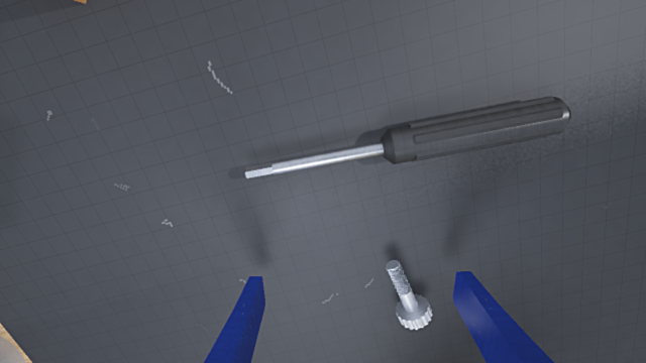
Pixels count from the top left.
### Need the closer of the screwdriver at 444,136 and the bolt at 411,308 to the camera.
the screwdriver

### Compare the depth of the point at 529,317 and the point at 124,116. Which is farther?
the point at 529,317

### the depth at the point at 439,287? Round it.
13 centimetres

